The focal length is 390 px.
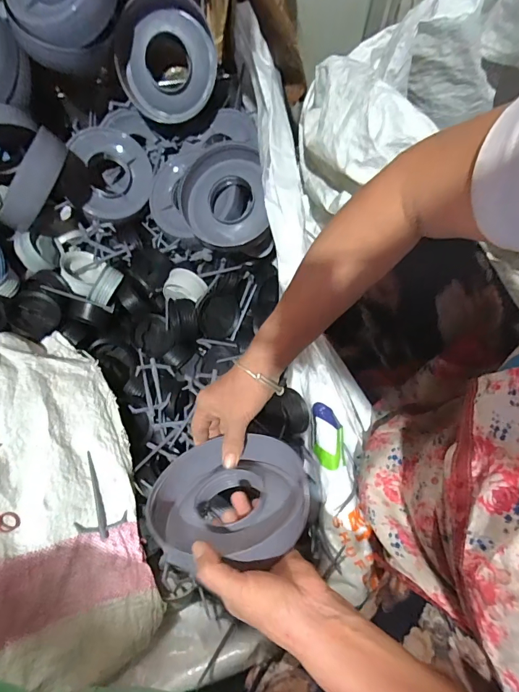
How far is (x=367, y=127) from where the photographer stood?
542 millimetres

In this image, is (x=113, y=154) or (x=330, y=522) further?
(x=113, y=154)

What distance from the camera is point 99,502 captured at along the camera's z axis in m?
0.468

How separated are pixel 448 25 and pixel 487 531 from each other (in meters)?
0.630

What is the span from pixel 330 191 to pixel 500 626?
59.6 cm

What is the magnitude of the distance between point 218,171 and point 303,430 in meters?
0.433

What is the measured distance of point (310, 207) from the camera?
72.3cm

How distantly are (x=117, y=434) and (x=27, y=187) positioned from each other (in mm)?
387

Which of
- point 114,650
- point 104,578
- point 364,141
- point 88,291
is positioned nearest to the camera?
point 114,650

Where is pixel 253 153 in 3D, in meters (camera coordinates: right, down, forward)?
(-0.012, -0.285, 0.647)

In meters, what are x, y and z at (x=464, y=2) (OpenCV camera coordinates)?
(0.253, -0.420, 0.572)

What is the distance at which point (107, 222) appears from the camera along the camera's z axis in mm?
686

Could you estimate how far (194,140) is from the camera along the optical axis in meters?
0.742

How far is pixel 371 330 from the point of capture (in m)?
0.484

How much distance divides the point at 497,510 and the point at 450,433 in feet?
0.486

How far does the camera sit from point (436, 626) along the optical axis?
13.13 inches

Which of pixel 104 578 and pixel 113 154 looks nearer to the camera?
pixel 104 578

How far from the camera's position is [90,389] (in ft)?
1.697

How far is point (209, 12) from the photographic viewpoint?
0.712 metres

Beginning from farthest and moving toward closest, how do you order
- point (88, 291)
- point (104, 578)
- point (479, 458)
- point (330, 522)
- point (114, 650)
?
point (88, 291)
point (330, 522)
point (104, 578)
point (114, 650)
point (479, 458)

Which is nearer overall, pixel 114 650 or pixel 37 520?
pixel 114 650

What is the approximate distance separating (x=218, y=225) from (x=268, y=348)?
32.5cm

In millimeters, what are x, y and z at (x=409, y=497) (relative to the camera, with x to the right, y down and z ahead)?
(166, 171, 416)
